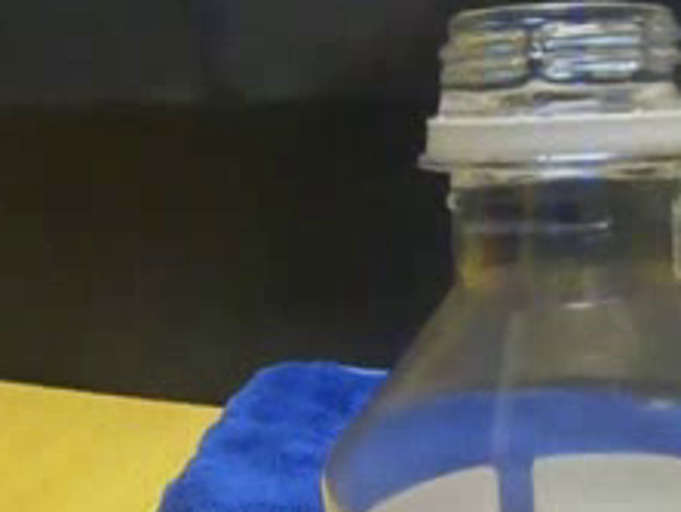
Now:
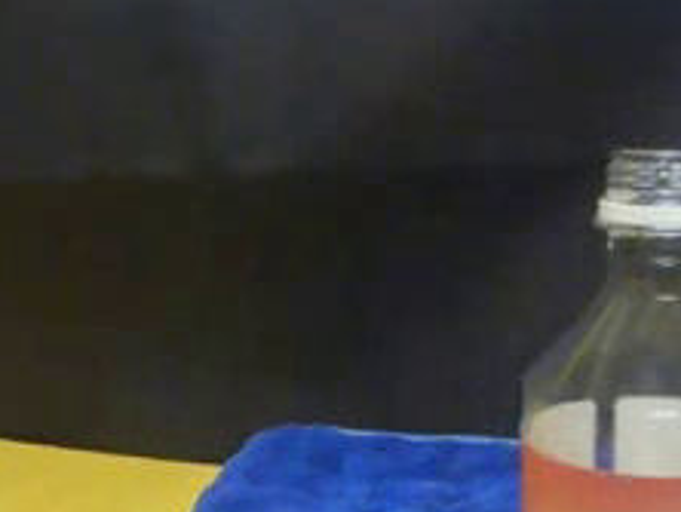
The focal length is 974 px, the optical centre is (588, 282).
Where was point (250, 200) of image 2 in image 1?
[260, 132]
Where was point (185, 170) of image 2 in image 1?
[194, 100]
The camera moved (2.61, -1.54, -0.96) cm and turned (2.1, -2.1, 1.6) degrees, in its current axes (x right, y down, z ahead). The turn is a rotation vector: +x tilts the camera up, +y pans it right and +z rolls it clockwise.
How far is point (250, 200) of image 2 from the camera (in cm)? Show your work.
Match in image 1: (260, 132)
Lens distortion: too large to triangulate
Estimated depth: about 49.0 cm
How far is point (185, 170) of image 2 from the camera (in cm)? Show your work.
Match in image 1: (194, 100)
Lens distortion: too large to triangulate
Estimated depth: about 48.6 cm
